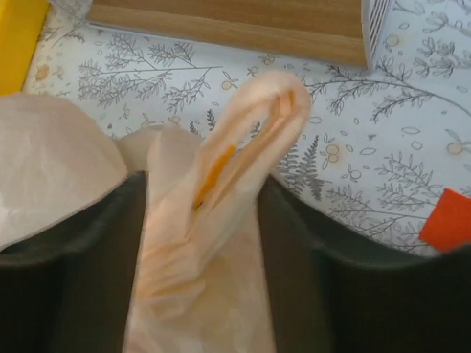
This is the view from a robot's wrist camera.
closest to fingertips between the yellow tray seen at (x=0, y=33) and the orange tag = the orange tag
